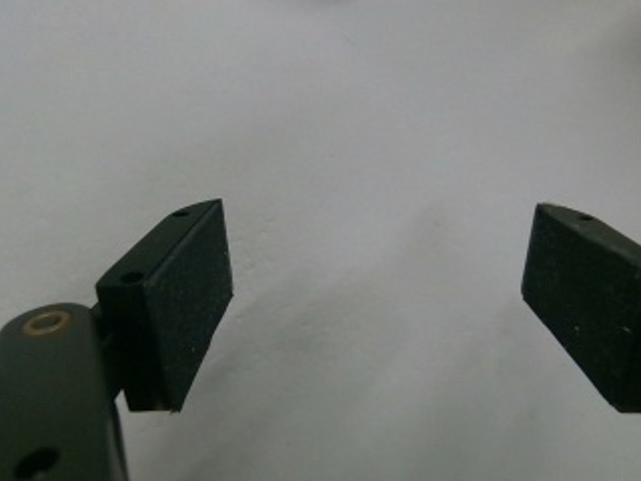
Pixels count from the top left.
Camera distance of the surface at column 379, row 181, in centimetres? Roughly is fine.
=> 15
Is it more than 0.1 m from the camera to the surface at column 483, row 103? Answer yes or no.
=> yes
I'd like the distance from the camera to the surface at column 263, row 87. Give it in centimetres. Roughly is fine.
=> 17
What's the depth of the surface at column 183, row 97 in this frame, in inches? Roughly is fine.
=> 6
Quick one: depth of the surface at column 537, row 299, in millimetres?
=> 99
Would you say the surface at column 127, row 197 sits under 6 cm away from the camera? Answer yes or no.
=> no
